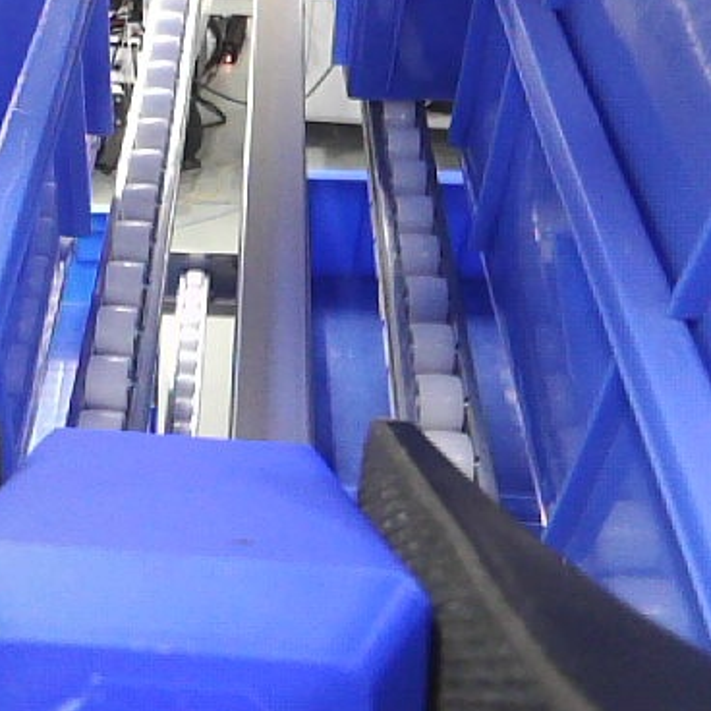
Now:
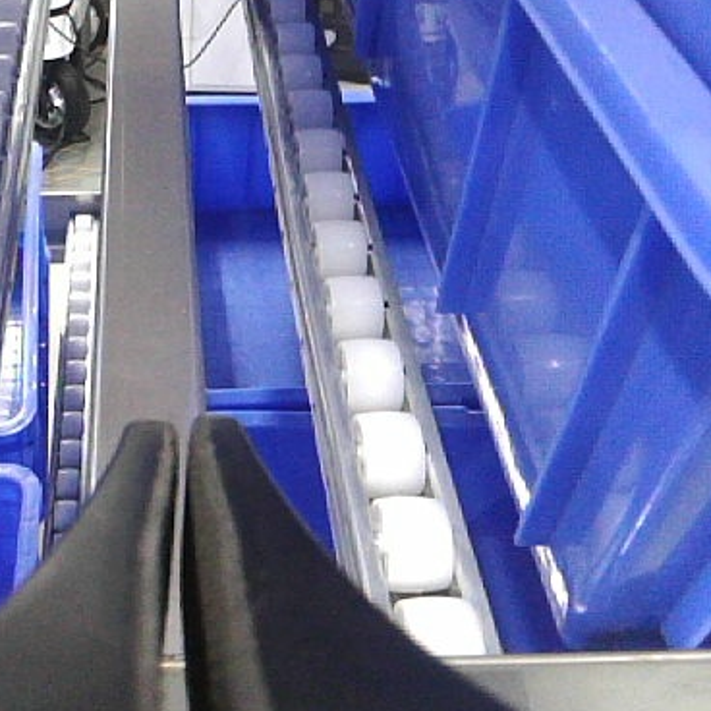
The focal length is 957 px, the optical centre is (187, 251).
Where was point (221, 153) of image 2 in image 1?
[332, 223]
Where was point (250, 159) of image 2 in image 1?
[360, 230]
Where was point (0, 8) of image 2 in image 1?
[142, 163]
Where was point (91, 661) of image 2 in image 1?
on the gripper
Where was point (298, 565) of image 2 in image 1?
on the gripper
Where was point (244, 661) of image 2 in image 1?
on the gripper
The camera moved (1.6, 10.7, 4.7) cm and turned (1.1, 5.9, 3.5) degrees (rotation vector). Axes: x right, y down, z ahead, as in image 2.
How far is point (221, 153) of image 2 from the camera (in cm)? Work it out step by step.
Same point in image 1: (332, 223)
Lens distortion: small
With the camera's turn undone = (332, 223) rotated by (-1.1, -5.9, -3.5) degrees = (231, 236)
Disparity in y = 236 − 153 = 83 px
Pixels from centre = 236 − 251 = -15 px
Depth = (focal length × move down − pixels from centre × move ahead) / disparity = (957 × 10.7 − (-15) × 4.7) / 83 = (10239.9 − (-70.5)) / 83 = 10310.4 / 83 = 124.2 cm
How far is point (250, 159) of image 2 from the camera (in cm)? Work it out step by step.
Same point in image 1: (360, 230)
Lens distortion: small
With the camera's turn undone = (360, 230) rotated by (-1.1, -5.9, -3.5) degrees = (259, 241)
Disparity in y = 241 − 159 = 82 px
Pixels from centre = 241 − 251 = -10 px
Depth = (focal length × move down − pixels from centre × move ahead) / disparity = (957 × 10.7 − (-10) × 4.7) / 82 = (10239.9 − (-47)) / 82 = 10286.9 / 82 = 125.4 cm
